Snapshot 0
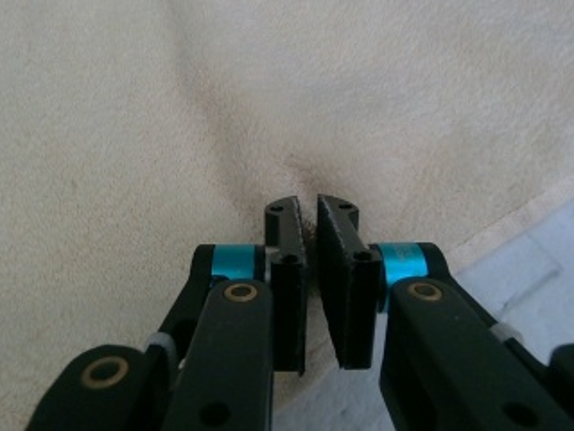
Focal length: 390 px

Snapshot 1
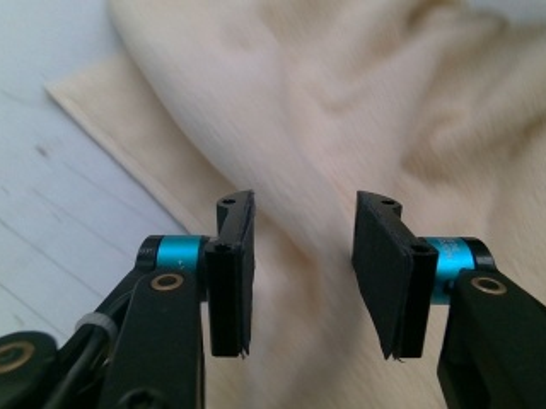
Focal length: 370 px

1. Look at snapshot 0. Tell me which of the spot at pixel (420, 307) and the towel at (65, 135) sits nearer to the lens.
the spot at pixel (420, 307)
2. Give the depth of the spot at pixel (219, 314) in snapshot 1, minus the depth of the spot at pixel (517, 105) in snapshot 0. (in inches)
-3 inches
